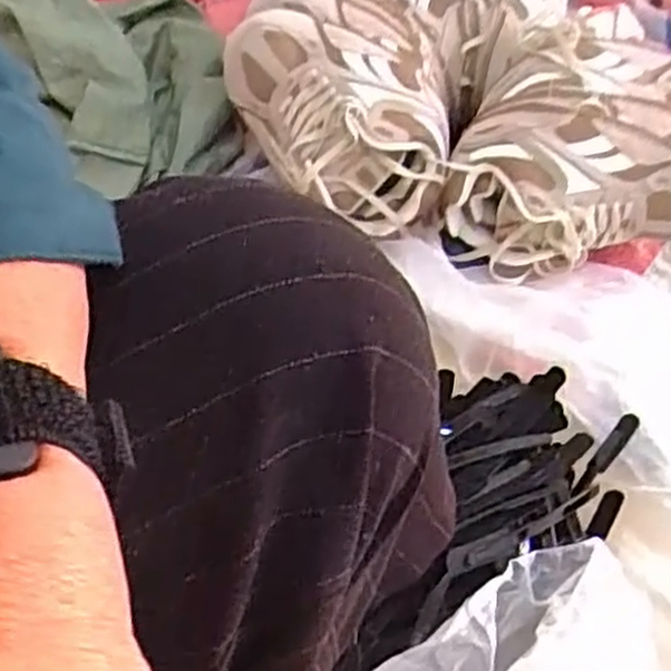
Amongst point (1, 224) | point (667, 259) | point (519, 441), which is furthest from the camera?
point (667, 259)

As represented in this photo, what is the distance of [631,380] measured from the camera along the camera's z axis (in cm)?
68.8

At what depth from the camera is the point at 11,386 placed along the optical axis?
15.5cm

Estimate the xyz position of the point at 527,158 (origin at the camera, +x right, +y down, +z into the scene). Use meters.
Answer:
(0.167, -0.153, 0.754)

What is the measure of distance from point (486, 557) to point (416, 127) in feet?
1.238

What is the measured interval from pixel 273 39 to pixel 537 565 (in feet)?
1.711

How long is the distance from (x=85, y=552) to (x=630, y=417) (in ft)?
2.014

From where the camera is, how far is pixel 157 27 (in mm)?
1012

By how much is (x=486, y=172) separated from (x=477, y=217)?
0.061 meters

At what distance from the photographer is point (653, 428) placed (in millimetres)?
684

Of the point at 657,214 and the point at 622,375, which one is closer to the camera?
the point at 622,375

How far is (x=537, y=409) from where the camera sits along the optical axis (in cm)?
69.6

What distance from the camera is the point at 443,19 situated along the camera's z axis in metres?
0.856

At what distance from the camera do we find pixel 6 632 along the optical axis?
0.402ft

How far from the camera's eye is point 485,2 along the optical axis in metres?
0.886

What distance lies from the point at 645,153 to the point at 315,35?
318 mm

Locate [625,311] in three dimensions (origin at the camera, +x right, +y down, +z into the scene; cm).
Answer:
(24.1, -2.0, 71.6)

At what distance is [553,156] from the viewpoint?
0.754 meters

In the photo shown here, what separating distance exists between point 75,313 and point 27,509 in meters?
0.072

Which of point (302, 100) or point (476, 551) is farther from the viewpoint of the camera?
point (302, 100)

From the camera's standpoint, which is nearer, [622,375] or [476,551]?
[476,551]

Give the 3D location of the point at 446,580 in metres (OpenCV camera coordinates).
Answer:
(0.080, 0.178, 0.615)

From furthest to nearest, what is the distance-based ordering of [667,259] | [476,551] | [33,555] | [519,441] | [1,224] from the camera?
[667,259], [519,441], [476,551], [1,224], [33,555]
